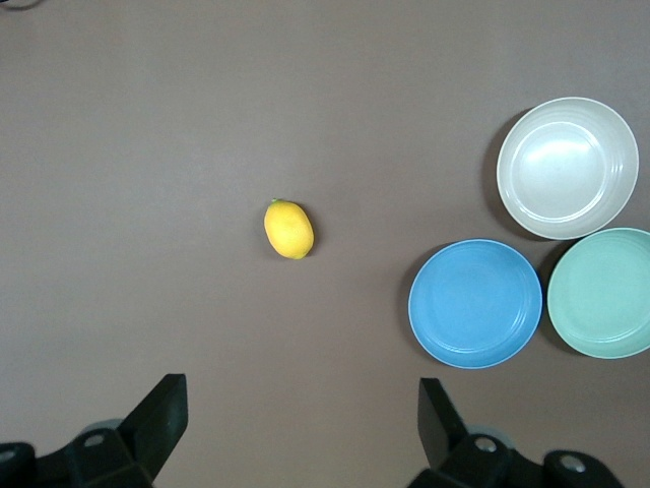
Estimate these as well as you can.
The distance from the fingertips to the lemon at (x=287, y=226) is 0.390 meters.
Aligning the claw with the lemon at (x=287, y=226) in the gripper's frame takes 0.045 meters left and 0.059 meters up.
